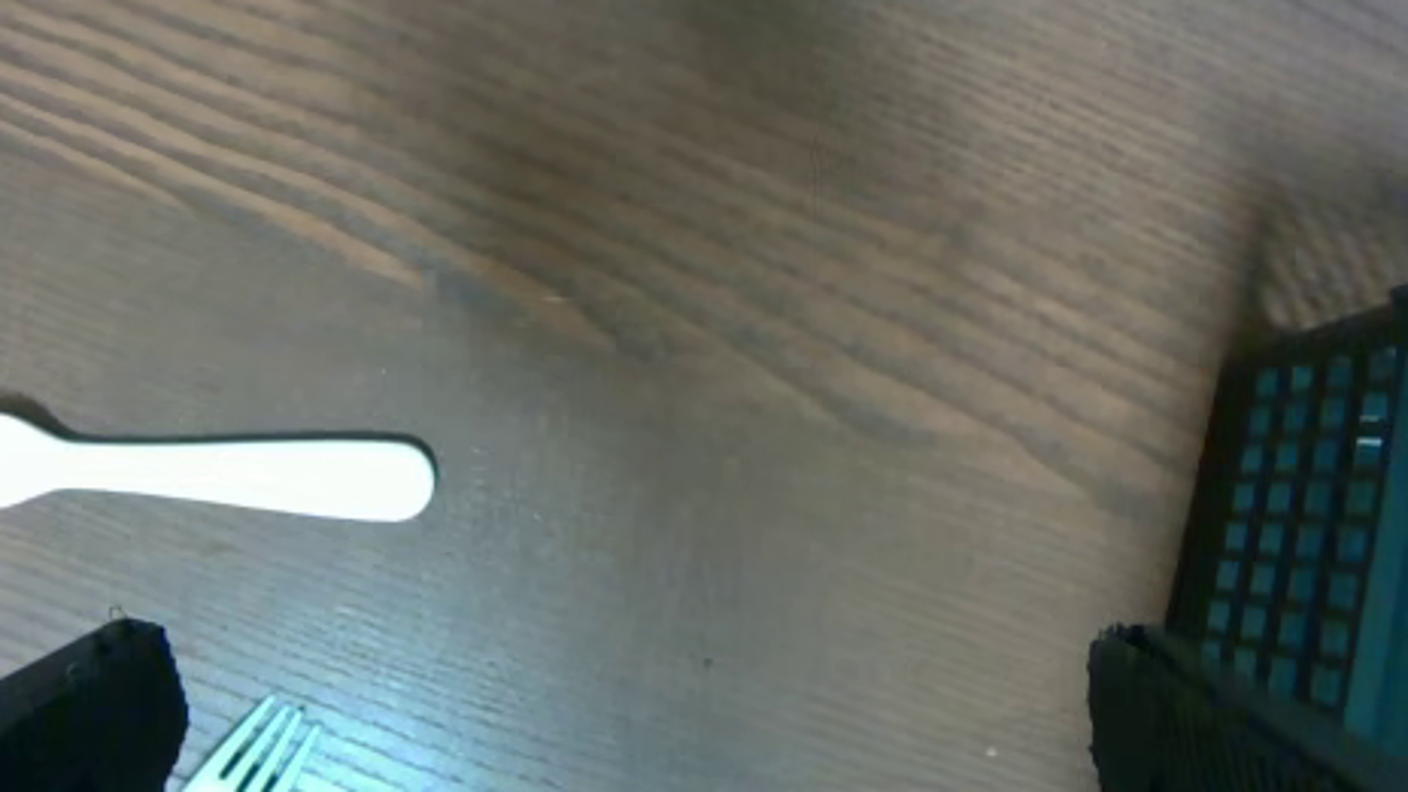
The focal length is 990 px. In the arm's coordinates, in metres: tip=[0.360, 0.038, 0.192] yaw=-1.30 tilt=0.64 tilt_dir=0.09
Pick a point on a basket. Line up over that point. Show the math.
Basket: at (1382, 572)
Going straight down, the gripper lands at: (523, 559)
Offset right in the picture ≈ 0.206 m
Offset up in the picture ≈ 0.001 m
Picture right, in the arm's axes = (cos(yaw), sin(yaw)) = (cos(-1.30), sin(-1.30)) = (0.267, -0.964)
Picture up, in the arm's axes = (-sin(yaw), cos(yaw)) = (0.964, 0.267)
Move = offset right × picture right + offset up × picture up = 0.206 × (0.267, -0.964) + 0.001 × (0.964, 0.267) = (0.056, -0.198) m
Target = tip + move = (0.360, 0.038) + (0.056, -0.198) = (0.416, -0.160) m
Distance to move = √(0.056² + (-0.198)²) = 0.206 m
Already lined up (within 0.02 m)? 0.206 ≥ 0.02, so no
